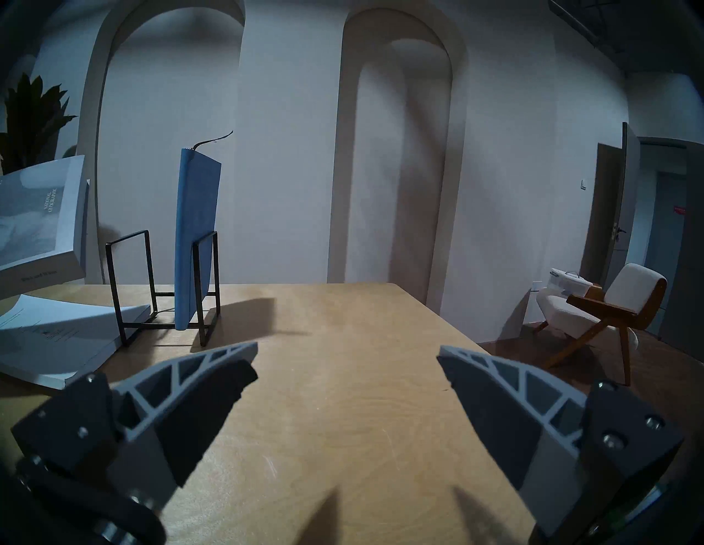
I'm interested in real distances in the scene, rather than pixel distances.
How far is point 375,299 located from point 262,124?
1.124m

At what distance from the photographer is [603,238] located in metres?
2.481

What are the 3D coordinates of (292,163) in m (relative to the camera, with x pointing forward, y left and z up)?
(1.309, 0.281, 0.547)

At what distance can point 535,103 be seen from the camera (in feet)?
5.267

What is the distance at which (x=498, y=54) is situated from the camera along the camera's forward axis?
1.447m

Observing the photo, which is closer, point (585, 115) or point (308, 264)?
point (308, 264)

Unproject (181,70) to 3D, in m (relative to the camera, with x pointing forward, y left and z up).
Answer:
(1.187, 0.879, 1.070)

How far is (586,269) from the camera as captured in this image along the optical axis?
249.4 cm

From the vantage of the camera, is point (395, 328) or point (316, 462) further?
point (395, 328)

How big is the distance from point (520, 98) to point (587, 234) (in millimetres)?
1711

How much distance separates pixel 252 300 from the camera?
511 millimetres

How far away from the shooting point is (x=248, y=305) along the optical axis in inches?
19.09

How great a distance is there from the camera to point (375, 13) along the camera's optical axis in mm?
1368

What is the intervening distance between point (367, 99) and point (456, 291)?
4.397ft

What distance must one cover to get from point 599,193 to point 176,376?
355.1cm

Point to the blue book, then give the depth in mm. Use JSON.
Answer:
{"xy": [196, 236], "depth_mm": 320}

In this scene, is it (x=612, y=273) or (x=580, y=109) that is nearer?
(x=580, y=109)

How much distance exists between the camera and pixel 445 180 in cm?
171.8
